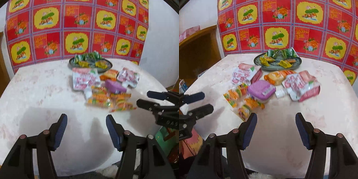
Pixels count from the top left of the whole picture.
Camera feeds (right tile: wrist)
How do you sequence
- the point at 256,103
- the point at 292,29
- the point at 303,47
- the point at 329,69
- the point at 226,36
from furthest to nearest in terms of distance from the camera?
the point at 226,36 → the point at 303,47 → the point at 292,29 → the point at 329,69 → the point at 256,103

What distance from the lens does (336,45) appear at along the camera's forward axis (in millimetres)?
254

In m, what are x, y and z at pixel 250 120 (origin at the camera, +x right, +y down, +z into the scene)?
(-0.022, 0.038, 0.096)

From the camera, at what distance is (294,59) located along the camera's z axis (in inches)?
11.07

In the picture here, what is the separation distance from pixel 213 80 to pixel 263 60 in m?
0.19

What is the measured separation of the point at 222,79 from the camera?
25.9cm

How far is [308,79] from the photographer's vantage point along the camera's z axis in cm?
16.6

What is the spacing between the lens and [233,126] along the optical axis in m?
0.14

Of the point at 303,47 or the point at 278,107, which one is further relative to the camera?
the point at 303,47

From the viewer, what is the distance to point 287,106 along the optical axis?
16.0 cm

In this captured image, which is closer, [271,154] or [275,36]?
[271,154]

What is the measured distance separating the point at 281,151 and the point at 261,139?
3.8 centimetres

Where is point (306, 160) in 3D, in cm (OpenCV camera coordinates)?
(5.3, 10.6, 8.2)

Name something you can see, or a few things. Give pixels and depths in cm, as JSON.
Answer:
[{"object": "table", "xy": [338, 117], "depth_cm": 12.2}, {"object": "gummy packets", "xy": [251, 104], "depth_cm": 14.8}, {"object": "plate", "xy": [294, 65], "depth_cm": 27.1}]

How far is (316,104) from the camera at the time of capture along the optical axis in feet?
0.51

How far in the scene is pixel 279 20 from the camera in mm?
284

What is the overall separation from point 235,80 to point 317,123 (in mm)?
214

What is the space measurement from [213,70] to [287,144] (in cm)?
40.1
